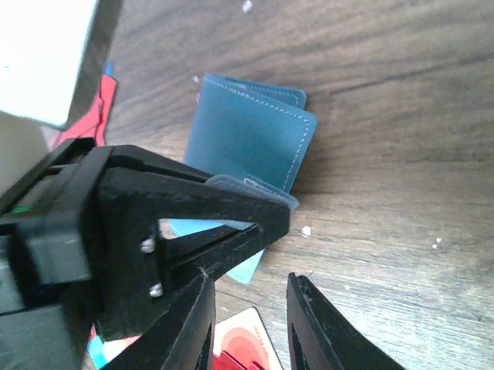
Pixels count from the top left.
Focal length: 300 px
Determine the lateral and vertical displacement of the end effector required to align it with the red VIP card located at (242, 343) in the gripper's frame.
Left: 4 millimeters; down: 104 millimeters.
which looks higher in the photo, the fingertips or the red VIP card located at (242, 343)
The fingertips.
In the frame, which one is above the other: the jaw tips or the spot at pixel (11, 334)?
The jaw tips.
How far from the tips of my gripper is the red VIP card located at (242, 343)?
121 millimeters.
